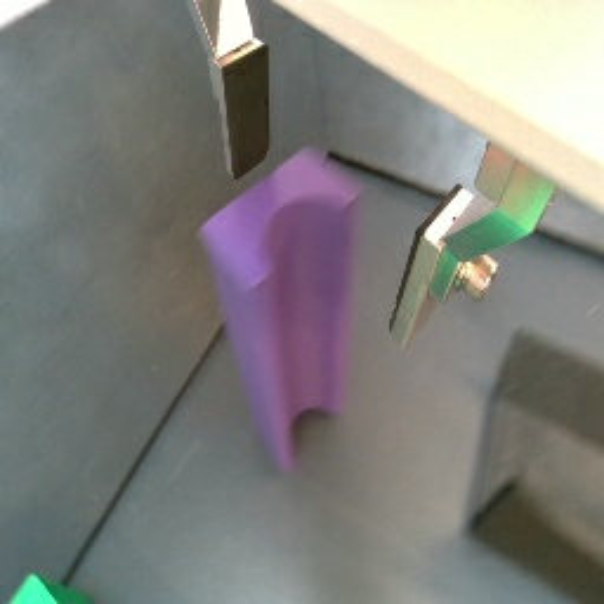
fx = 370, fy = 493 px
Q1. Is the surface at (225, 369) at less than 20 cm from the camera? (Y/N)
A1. N

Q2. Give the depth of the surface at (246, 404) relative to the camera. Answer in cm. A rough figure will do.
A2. 28

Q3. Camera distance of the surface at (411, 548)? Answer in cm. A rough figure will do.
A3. 23

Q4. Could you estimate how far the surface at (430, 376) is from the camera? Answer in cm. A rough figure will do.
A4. 28

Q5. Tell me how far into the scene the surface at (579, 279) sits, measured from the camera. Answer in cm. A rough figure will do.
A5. 32

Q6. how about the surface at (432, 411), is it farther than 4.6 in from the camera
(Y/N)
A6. Y

